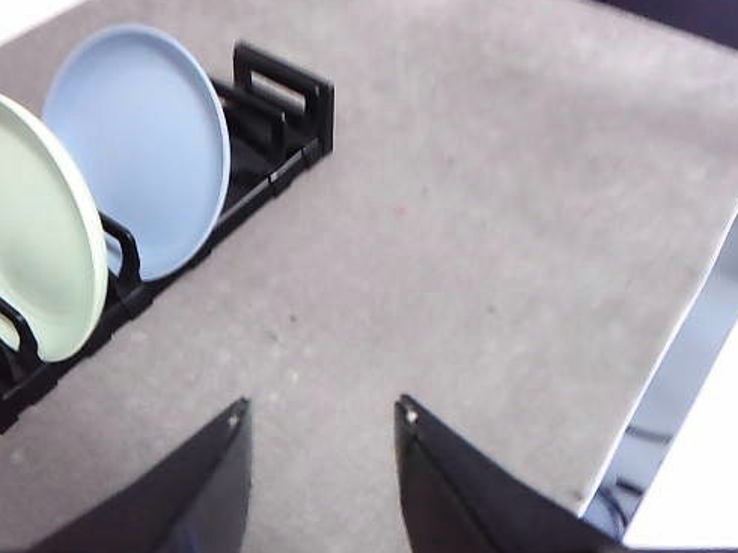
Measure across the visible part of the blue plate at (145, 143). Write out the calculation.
Actual size ≈ 18.3 cm
Opposite edges: (88, 37), (208, 233)
Apparent size = √((208 - 88)² + (233 - 37)²) = 230 px
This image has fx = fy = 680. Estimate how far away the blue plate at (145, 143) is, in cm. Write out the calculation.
Distance from the camera = focal length · actual size / apparent size = 680 · 18.3 / 230 = 54.1 cm
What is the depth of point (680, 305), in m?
0.571
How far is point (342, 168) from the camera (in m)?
0.679
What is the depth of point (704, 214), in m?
0.636
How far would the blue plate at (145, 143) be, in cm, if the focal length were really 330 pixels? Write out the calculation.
Distance from the camera = focal length · actual size / apparent size = 330 · 18.3 / 230 = 26.3 cm
